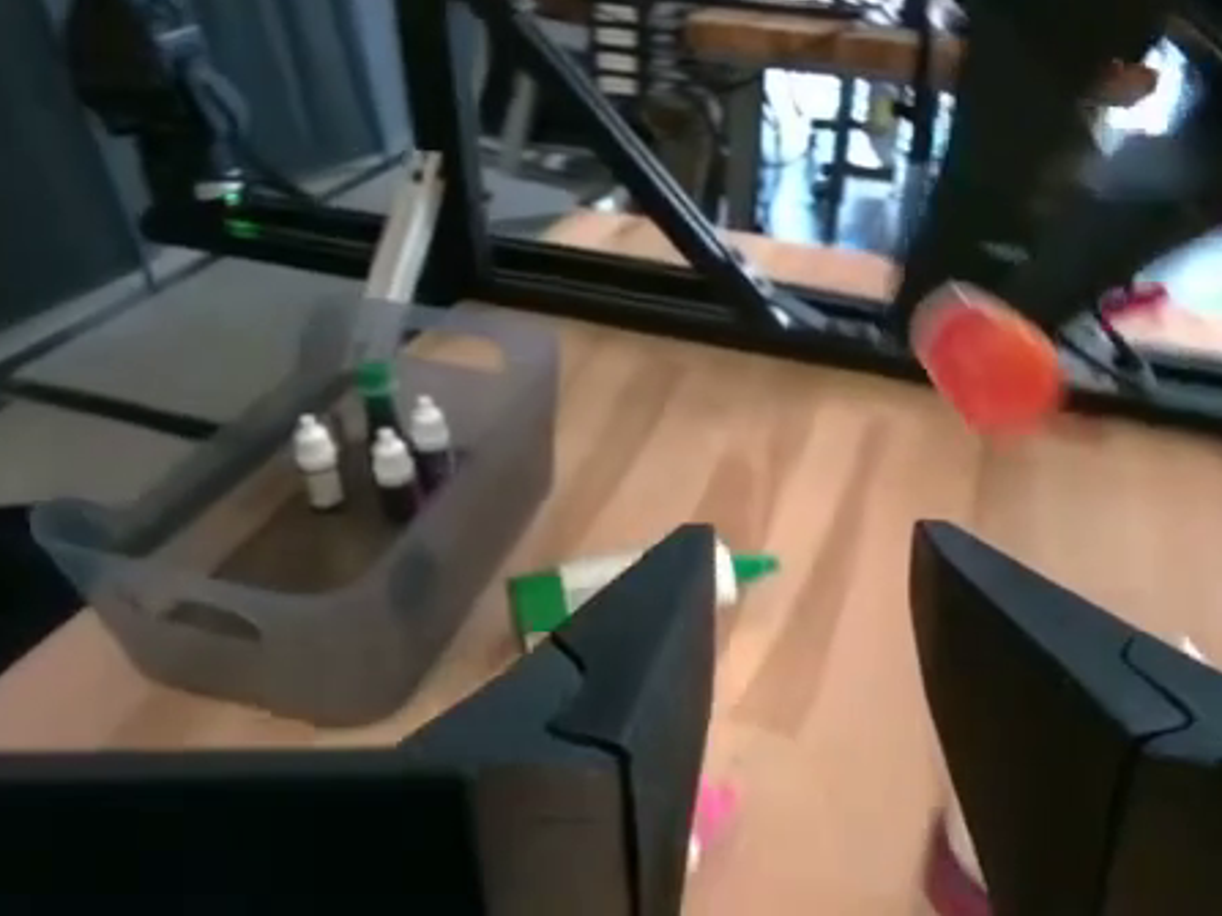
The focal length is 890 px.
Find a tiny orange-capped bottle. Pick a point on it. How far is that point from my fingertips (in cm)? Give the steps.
Where the fingertips would meet: at (832, 566), depth: about 10.9 cm
Tiny orange-capped bottle: at (985, 354), depth: about 15.2 cm
Forward = object depth - fingertip depth = 15.2 - 10.9 = 4.3 cm
Right of the fingertips: about 3.1 cm
Down from the fingertips: about -2.9 cm
Total distance = sqrt(forward^2 + right^2 + down^2) = sqrt(4.3^2 + 3.1^2 + (-2.9)^2) = 6.0 cm
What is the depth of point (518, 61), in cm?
53.9
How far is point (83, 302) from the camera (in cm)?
228.3
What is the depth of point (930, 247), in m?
0.17
